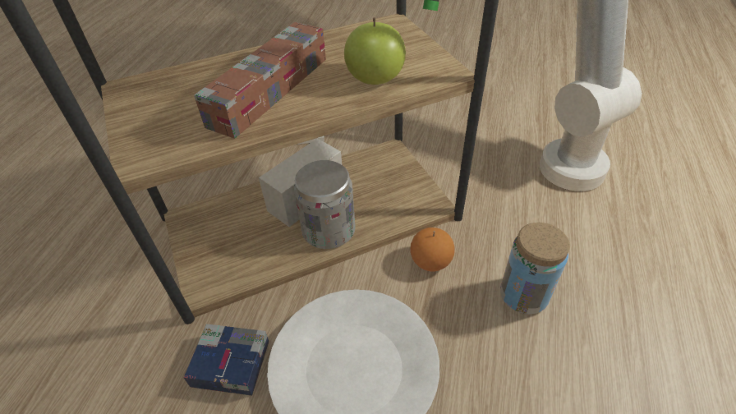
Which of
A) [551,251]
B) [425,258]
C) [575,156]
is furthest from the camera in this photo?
[575,156]

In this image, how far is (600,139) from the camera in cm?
78.0

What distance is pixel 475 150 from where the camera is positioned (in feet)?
3.008

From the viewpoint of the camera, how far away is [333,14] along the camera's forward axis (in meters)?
1.343

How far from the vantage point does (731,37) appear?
1190mm

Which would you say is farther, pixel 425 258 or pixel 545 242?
pixel 425 258

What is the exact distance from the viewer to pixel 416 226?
2.513 feet

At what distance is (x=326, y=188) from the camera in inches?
26.20

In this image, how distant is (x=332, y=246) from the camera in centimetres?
72.8

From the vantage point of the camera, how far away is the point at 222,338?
624 millimetres

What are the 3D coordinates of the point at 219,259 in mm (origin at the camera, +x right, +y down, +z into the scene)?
(-225, 79, 731)

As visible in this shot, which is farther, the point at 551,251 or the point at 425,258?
the point at 425,258

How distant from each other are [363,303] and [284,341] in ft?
0.387

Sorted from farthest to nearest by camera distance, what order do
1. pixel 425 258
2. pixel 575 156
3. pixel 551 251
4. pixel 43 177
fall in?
pixel 43 177, pixel 575 156, pixel 425 258, pixel 551 251

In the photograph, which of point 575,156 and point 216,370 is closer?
point 216,370

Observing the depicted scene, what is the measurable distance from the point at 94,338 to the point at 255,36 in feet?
2.871

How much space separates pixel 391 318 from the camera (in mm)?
656

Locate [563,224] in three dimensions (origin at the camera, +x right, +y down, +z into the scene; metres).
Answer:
(0.317, 0.029, 0.781)

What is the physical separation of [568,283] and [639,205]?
0.224 meters

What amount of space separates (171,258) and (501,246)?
0.518 meters

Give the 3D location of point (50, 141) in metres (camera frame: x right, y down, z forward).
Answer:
(-0.643, -0.132, 0.974)

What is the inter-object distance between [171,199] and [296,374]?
418 mm

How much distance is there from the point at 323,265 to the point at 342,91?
10.57 inches
